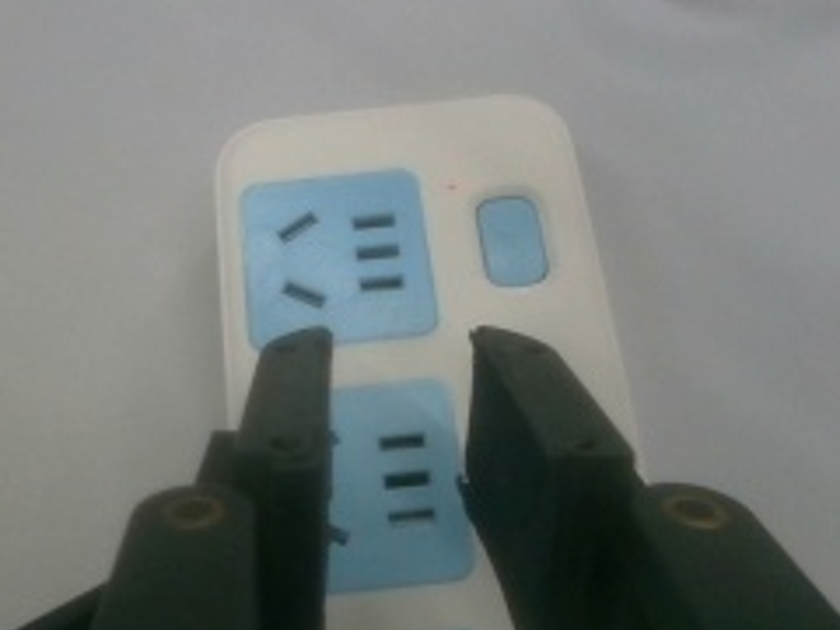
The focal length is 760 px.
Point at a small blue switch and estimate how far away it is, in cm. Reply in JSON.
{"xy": [509, 239], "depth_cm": 14.3}
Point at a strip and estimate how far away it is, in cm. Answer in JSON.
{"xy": [400, 236], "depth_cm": 14.3}
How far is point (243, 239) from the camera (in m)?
0.14
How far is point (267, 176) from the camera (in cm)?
14.9
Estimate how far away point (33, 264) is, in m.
0.18
